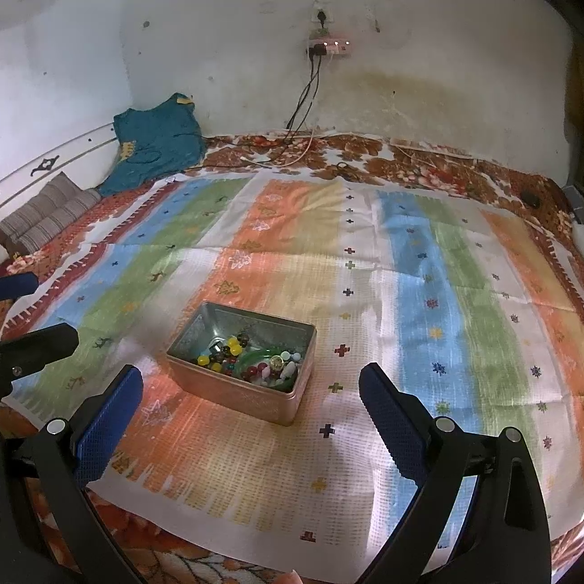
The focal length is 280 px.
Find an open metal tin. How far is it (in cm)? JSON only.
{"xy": [237, 399], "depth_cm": 26.8}
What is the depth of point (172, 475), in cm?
21.6
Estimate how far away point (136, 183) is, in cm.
88.7
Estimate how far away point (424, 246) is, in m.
0.474
